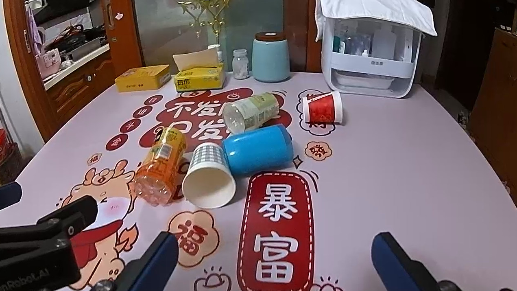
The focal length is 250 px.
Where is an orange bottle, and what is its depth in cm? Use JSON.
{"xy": [160, 166], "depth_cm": 33.2}
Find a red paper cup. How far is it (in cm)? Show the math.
Pixel: (323, 108)
Edge pixels: (302, 107), (342, 107)
Size in the image = 342 - 302 = 40 px
Real size ≈ 8.0 cm
Distance = focal length · real size / size in the image = 250 · 8.0 / 40 = 50.0 cm
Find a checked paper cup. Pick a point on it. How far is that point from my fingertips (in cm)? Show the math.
Where the fingertips would meet: pixel (277, 232), depth ≈ 12.9 cm
Checked paper cup: pixel (209, 176), depth ≈ 32.6 cm
Ahead = object depth - fingertip depth = 32.6 - 12.9 = 19.7 cm
Right of the fingertips ≈ -8.9 cm
Down from the fingertips ≈ -1.9 cm
Total distance = √(ahead² + right² + down²) = √(19.7² + (-8.9)² + (-1.9)²) = 21.7 cm
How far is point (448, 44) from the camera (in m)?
2.240
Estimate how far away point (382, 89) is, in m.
0.627
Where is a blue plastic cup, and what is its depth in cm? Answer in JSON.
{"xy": [260, 147], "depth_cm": 37.4}
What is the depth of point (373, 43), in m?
0.566
